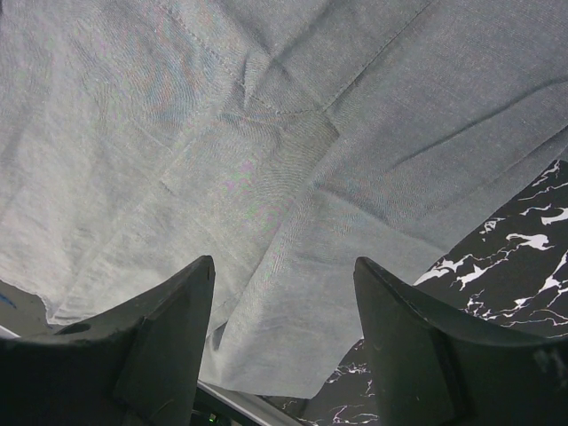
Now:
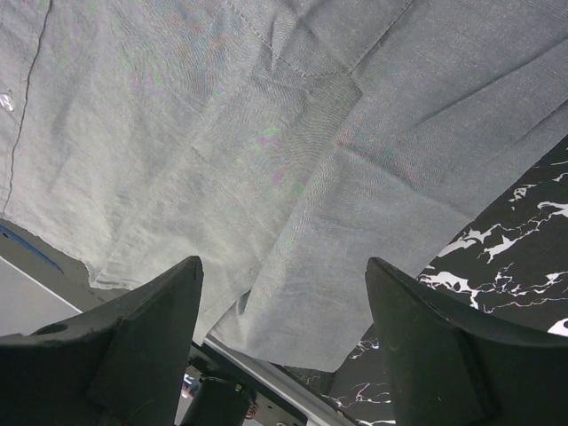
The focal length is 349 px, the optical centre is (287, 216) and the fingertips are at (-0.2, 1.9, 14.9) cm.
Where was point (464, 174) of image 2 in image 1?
[439, 212]
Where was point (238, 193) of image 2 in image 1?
[209, 226]
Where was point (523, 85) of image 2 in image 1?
[495, 132]
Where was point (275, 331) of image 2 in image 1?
[251, 364]
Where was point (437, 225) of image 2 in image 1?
[413, 258]
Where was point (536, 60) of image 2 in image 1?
[507, 110]
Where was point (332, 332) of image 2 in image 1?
[309, 361]
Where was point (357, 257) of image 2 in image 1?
[333, 290]
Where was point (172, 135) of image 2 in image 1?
[138, 168]
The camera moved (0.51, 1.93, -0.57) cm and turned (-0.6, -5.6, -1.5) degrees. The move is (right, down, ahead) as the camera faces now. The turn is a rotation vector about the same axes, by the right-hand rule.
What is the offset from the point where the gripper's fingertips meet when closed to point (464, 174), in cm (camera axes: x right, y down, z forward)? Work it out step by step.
Match in image 1: (439, 212)
Lens distortion: small
Corrected for the turn = (439, 212) rotated by (0.6, 5.6, 1.5) degrees = (482, 213)
Parallax in y = 213 - 174 = 39 px
Pixels from centre = 213 - 216 = -3 px
Depth = (focal length × move down - pixels from centre × move ahead) / parallax = (349 × 1.93 - (-3) × (-0.57)) / 39 = (673.57 - 1.71) / 39 = 671.86 / 39 = 17.2 cm
Right of the camera = (x - centre x) × depth / focal length = (464 - 287) × 17.2 / 349 = 8.7 cm
Down from the camera = (y - centre y) × depth / focal length = (174 - 216) × 17.2 / 349 = -2.1 cm
Offset = (right, down, depth) - fingertips = (8.7, -2.1, 17.2) - (-0.2, 1.9, 14.9) = (8.9, -4.0, 2.3) cm
Between the fingers? no
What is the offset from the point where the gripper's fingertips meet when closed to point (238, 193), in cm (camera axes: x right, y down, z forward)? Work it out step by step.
Match in image 1: (209, 226)
Lens distortion: small
Corrected for the turn = (209, 226) rotated by (0.6, 5.6, 1.5) degrees = (244, 221)
Parallax in y = 221 - 193 = 28 px
Pixels from centre = 221 - 216 = 5 px
Depth = (focal length × move down - pixels from centre × move ahead) / parallax = (349 × 1.93 - 5 × (-0.57)) / 28 = (673.57 - (-2.85)) / 28 = 676.42 / 28 = 24.2 cm
Right of the camera = (x - centre x) × depth / focal length = (238 - 287) × 24.2 / 349 = -3.4 cm
Down from the camera = (y - centre y) × depth / focal length = (193 - 216) × 24.2 / 349 = -1.6 cm
Offset = (right, down, depth) - fingertips = (-3.4, -1.6, 24.2) - (-0.2, 1.9, 14.9) = (-3.2, -3.5, 9.3) cm
Between the fingers? no
